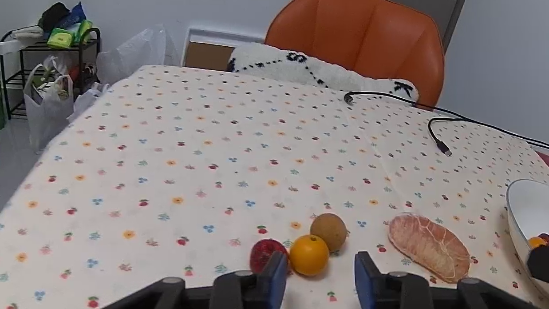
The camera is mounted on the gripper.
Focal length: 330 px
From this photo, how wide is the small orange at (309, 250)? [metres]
0.024 m
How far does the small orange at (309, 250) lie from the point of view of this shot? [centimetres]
19.5 cm
